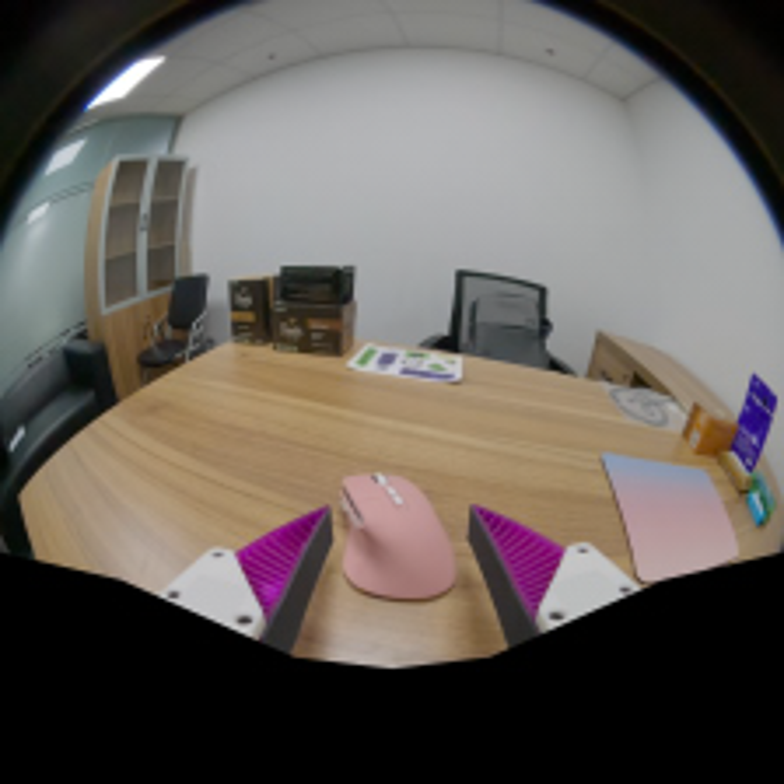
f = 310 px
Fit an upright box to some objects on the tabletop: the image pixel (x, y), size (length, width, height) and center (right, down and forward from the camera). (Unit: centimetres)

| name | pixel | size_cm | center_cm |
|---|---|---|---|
| pink computer mouse | [397, 547] | [9.2, 7.7, 4.5] | [0.4, 10.2, 20.6] |

